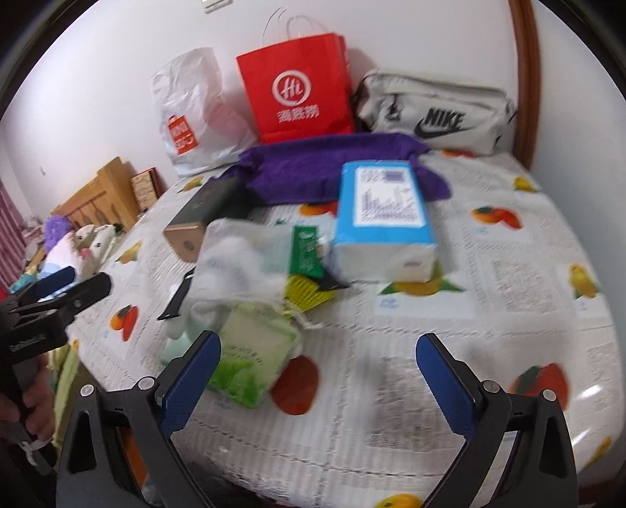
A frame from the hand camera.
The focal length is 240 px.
How much is the distance from pixel (x=352, y=442) to the green pack at (x=254, y=360), in millimeters? No need to be exact. Use a full sentence. Answer: The distance of pixel (x=352, y=442) from the green pack at (x=254, y=360) is about 96 mm.
What's the distance to the green pack at (x=254, y=360) from the camera position, in millimeters? No need to be exact. Use a full sentence. Answer: From where the picture was taken, the green pack at (x=254, y=360) is about 158 mm away.
Estimate the true distance between pixel (x=294, y=218) and pixel (x=325, y=419). Measure in millimeters. No need to be exact. Use a full sentence. Answer: Pixel (x=325, y=419) lies at a distance from pixel (x=294, y=218) of about 259 mm.
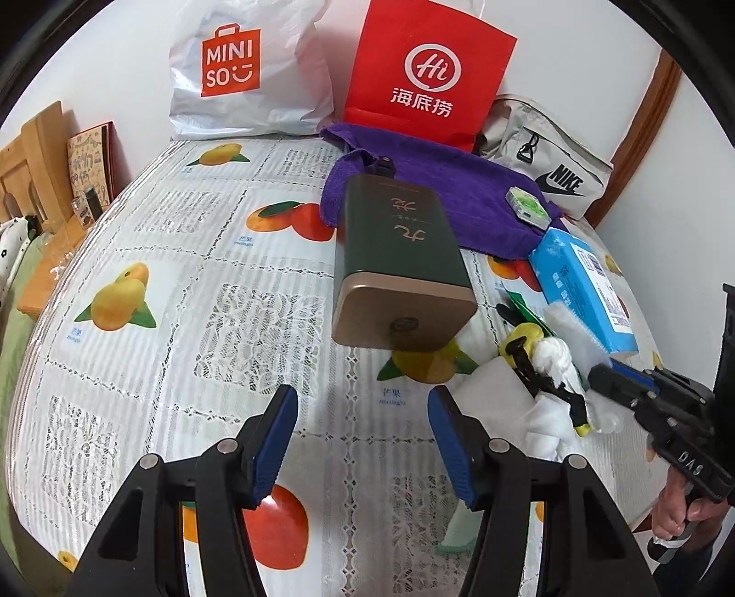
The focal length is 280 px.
How much is the distance from the fruit-print cloth at (x=161, y=285) to pixel (x=387, y=262), in millimeters? No need to be exact. Use a full sentence. Answer: The distance of the fruit-print cloth at (x=161, y=285) from pixel (x=387, y=262) is about 169 mm.
What's the distance to the fruit-print cloth at (x=161, y=285) from the camera position, in millimeters? No need to be exact. Use a full sentence. Answer: From where the picture was taken, the fruit-print cloth at (x=161, y=285) is about 175 mm away.
Estimate the true distance between pixel (x=527, y=290) and pixel (x=357, y=378). Measure in millimeters. No need to be exact. Use a full sentence. Answer: Pixel (x=357, y=378) lies at a distance from pixel (x=527, y=290) of about 218 mm.
